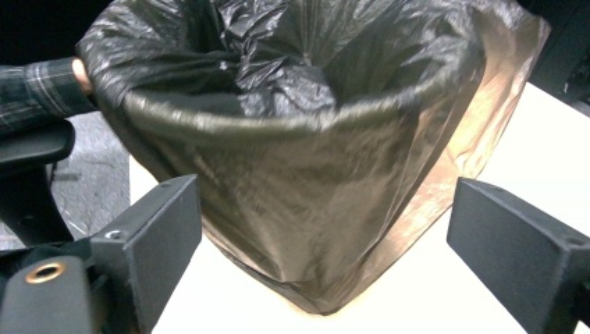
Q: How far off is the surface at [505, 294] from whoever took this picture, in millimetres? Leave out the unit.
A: 75
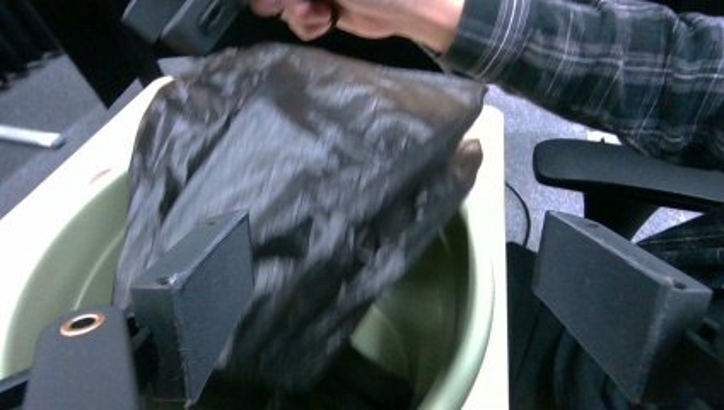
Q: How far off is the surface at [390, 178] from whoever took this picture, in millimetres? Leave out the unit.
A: 167
